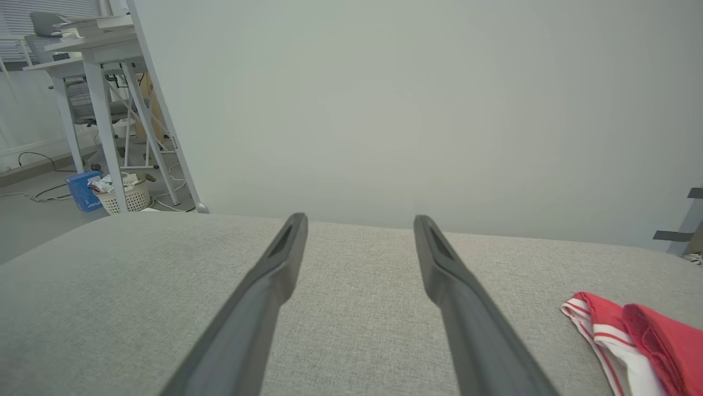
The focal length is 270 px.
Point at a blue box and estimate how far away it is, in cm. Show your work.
Pixel: (86, 199)
Opposite edges: (82, 173), (94, 209)
Span in pixels = √((94 - 82)² + (209 - 173)²) = 38 px
Physical span ≈ 22.4 cm
Distance from the camera = focal length × physical span / span in pixels = 270 × 22.4 / 38 = 159.2 cm
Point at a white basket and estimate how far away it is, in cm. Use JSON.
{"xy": [138, 194], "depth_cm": 141.9}
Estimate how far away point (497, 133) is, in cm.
50.6
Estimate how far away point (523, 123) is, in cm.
48.6
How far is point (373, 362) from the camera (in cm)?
23.1
